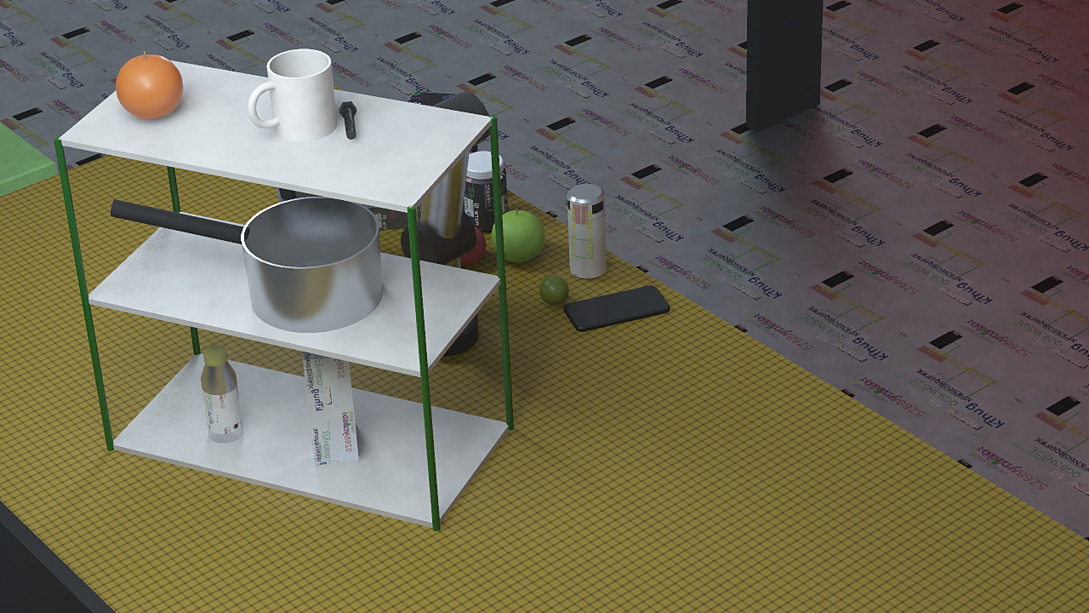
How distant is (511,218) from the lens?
3.415 meters

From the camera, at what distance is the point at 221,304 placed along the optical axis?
2946 millimetres

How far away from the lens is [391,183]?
272.6 centimetres

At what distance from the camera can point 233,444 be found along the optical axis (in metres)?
3.084

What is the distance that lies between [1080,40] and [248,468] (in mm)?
3106

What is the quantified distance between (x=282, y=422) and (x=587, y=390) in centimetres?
41.1

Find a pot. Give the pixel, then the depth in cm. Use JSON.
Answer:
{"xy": [296, 245], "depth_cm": 300.0}

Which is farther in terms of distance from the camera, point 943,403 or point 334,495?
point 943,403

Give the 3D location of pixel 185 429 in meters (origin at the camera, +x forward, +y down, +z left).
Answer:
(3.117, 0.163, 0.475)

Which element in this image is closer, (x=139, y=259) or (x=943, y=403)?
(x=139, y=259)

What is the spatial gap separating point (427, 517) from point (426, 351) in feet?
0.857

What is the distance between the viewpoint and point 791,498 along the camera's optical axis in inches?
116.49

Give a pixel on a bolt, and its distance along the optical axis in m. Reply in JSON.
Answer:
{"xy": [348, 117], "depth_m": 2.833}

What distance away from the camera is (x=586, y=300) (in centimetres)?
334.1

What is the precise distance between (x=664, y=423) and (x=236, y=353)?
619 millimetres

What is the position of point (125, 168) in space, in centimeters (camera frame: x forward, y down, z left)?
(372.6, -21.9, 66.3)

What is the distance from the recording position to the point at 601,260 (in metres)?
3.390

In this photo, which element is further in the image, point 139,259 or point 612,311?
point 612,311

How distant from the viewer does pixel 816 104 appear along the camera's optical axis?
5.311 metres
